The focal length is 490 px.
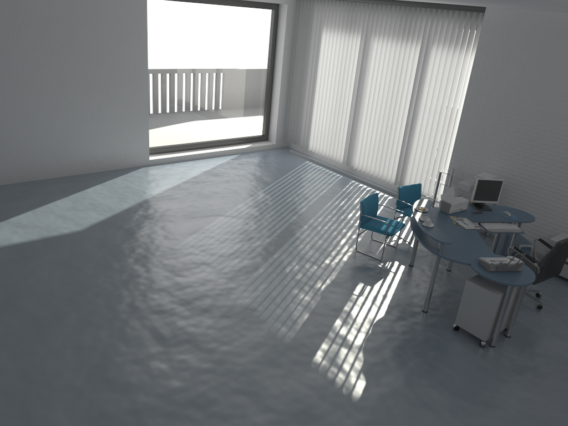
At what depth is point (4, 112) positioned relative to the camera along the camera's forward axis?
7.29 m

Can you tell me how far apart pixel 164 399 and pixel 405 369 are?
7.08 feet

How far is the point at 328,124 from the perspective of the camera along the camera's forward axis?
392 inches

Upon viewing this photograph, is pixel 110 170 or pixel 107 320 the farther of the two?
pixel 110 170

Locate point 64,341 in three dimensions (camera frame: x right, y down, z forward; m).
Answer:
(-1.99, 1.16, 4.44)

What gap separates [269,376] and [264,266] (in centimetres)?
193

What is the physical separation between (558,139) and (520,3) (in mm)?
2444

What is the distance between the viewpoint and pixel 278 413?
12.8ft

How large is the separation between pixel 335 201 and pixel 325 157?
2.24 meters

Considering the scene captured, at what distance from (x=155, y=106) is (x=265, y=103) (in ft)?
8.47

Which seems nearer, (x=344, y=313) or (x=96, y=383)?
(x=96, y=383)

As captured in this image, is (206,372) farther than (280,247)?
No

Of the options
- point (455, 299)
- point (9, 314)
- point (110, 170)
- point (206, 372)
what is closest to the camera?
point (206, 372)

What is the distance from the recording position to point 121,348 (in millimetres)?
4439

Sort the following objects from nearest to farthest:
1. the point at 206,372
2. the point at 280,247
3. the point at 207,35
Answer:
the point at 206,372
the point at 280,247
the point at 207,35

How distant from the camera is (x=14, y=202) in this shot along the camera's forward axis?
7.07 metres

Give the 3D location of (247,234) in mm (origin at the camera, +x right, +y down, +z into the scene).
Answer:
(-503, 303, 6811)

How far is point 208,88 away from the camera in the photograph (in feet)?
31.9

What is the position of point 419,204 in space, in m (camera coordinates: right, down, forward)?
(1.64, -0.10, 5.97)

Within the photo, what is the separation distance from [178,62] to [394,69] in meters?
3.92

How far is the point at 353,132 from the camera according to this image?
9456 millimetres

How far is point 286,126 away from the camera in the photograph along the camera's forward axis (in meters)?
10.8

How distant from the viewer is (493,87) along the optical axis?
711cm
